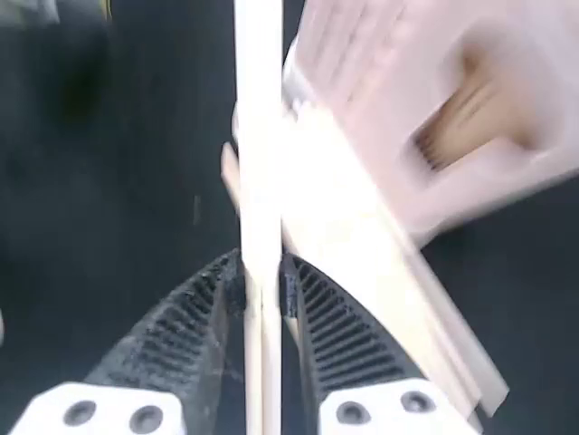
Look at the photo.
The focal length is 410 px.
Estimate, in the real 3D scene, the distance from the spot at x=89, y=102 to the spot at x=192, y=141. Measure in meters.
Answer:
0.063 meters
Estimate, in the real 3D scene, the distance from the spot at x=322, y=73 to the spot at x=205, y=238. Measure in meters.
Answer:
0.114 meters
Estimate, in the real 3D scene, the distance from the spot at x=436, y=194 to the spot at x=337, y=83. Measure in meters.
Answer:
0.078 meters
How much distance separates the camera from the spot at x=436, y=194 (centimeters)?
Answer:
The depth is 21.1 centimeters.
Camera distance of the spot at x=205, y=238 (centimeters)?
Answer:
It's about 23.5 centimeters away.
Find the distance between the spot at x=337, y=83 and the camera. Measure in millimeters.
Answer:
The spot at x=337, y=83 sits about 222 millimeters away.
